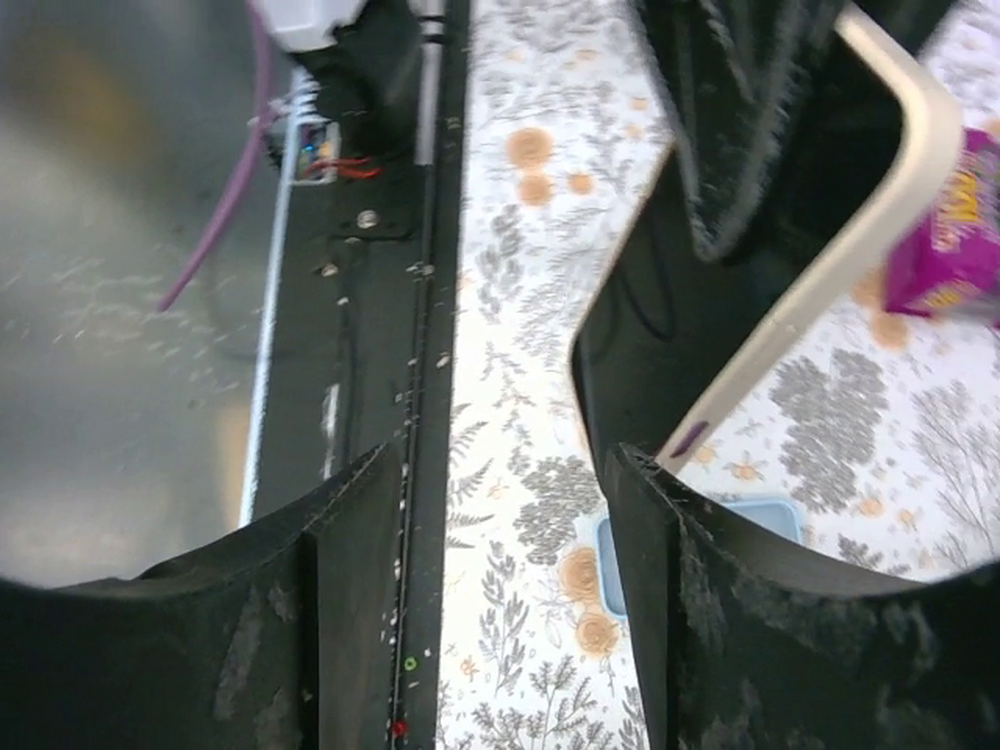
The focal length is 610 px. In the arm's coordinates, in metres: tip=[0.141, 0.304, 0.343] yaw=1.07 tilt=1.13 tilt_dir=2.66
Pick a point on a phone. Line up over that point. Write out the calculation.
Phone: at (682, 332)
Going straight down, the gripper lands at: (518, 516)
Gap right in the image ≈ 0.050 m
Gap up in the image ≈ 0.036 m
Image right, in the arm's axes = (cos(yaw), sin(yaw)) = (cos(1.07), sin(1.07)) = (0.480, 0.877)
Image up, in the arm's axes = (-sin(yaw), cos(yaw)) = (-0.877, 0.480)
Move = gap right · image right + gap up · image up = 0.050 · (0.480, 0.877) + 0.036 · (-0.877, 0.480) = (-0.008, 0.061) m
Goal = tip + move = (0.141, 0.304) + (-0.008, 0.061) = (0.133, 0.365) m
Distance to move = √((-0.008)² + 0.061²) = 0.062 m
Lined up already (within 0.02 m)? 0.062 ≥ 0.02, so no
